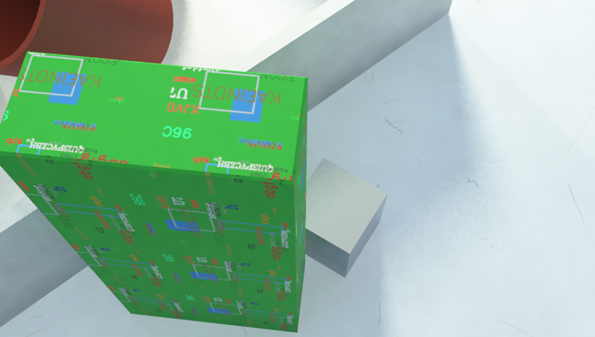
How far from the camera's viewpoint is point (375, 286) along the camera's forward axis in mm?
342

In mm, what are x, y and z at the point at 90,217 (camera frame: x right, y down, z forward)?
(-68, 16, 219)

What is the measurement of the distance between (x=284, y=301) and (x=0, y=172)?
0.621 feet

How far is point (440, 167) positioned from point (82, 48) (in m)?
0.199

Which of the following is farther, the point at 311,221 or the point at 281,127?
the point at 311,221

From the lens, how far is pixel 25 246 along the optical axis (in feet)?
0.971

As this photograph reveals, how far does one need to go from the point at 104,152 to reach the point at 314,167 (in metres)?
0.201

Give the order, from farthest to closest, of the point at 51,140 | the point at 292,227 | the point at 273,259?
the point at 273,259 → the point at 292,227 → the point at 51,140

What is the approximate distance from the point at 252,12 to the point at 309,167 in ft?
0.372

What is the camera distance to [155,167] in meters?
0.180

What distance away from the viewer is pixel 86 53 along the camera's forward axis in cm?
29.3

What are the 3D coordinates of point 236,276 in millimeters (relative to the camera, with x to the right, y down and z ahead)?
(-24, 42, 259)

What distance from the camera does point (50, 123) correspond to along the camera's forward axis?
0.613ft

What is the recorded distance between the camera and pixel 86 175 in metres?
0.189

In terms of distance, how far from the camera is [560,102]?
392 millimetres

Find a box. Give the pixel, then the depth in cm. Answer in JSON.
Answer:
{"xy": [169, 181], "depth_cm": 18.6}

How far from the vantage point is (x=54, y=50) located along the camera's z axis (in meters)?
0.278

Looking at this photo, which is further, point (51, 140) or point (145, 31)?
point (145, 31)
